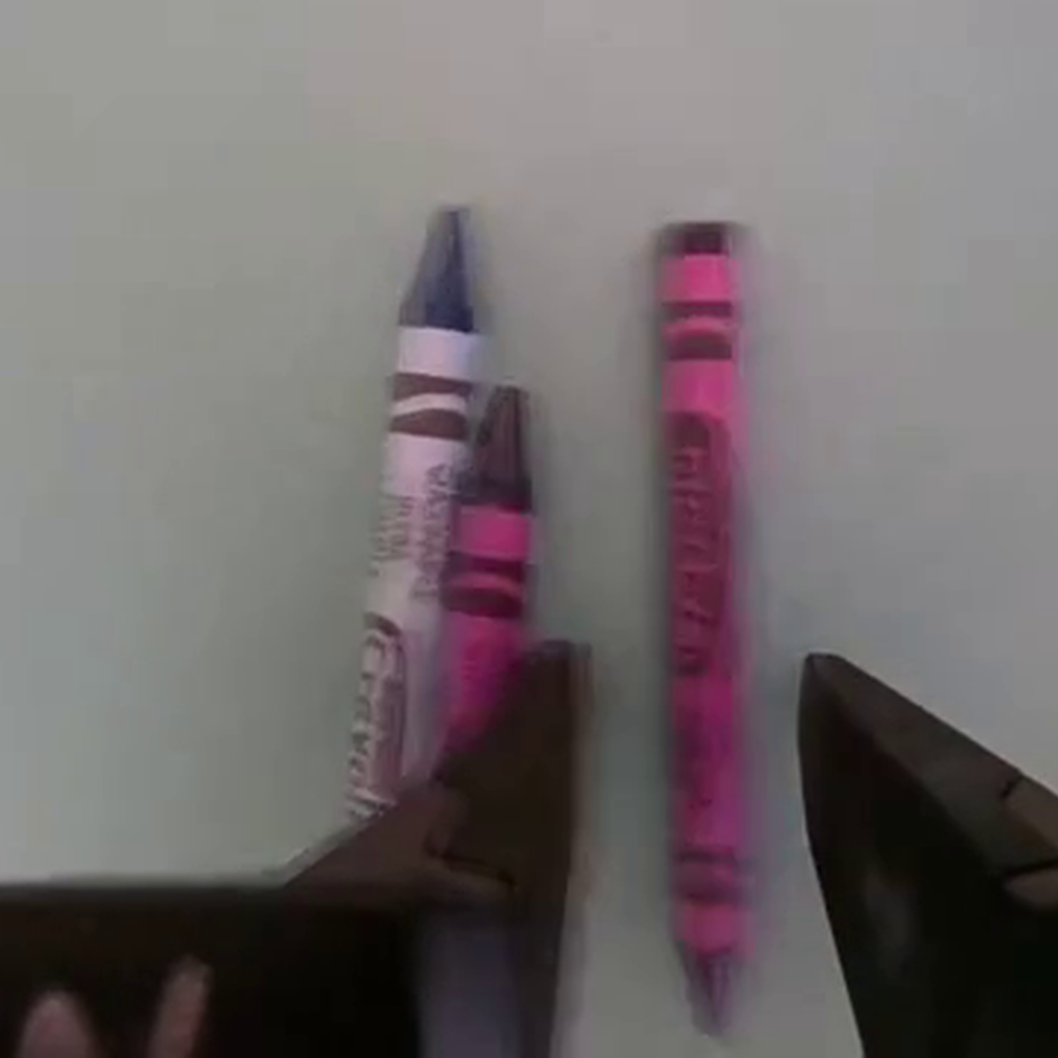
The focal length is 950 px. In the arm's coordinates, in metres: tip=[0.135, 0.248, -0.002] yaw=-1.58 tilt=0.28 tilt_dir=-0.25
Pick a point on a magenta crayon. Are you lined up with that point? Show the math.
Magenta crayon: at (489, 562)
Going straight down, the gripper lands at: (697, 693)
Offset right in the picture ~ -0.023 m
Offset up in the picture ~ 0.015 m
Picture right, in the arm's axes = (cos(yaw), sin(yaw)) = (cos(-1.58), sin(-1.58)) = (-0.009, -1.000)
Picture up, in the arm's axes = (-sin(yaw), cos(yaw)) = (1.000, -0.009)
Move = offset right * picture right + offset up * picture up = -0.023 * (-0.009, -1.000) + 0.015 * (1.000, -0.009) = (0.015, 0.023) m
Target = tip + move = (0.135, 0.248) + (0.015, 0.023) = (0.150, 0.271) m
Length of the move = sqrt(0.015**2 + 0.023**2) = 0.027 m
Lined up (within 0.02 m)? 0.027 >= 0.02, so no
